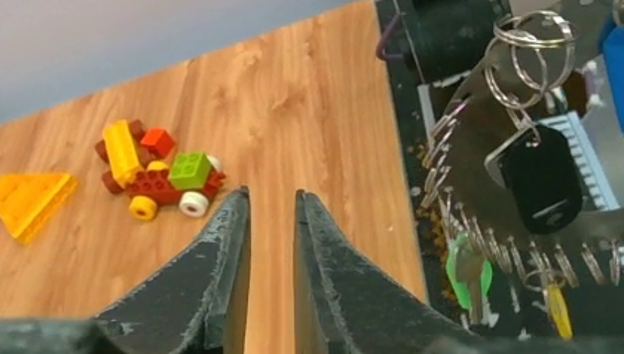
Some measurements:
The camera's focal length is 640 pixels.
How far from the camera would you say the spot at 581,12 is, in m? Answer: That's 0.182 meters.
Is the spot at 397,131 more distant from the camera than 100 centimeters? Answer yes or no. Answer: No.
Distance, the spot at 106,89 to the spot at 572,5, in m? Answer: roughly 0.800 meters
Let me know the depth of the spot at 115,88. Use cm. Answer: The spot at 115,88 sits about 88.7 centimeters away.
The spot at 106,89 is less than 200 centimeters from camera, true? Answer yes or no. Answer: Yes.
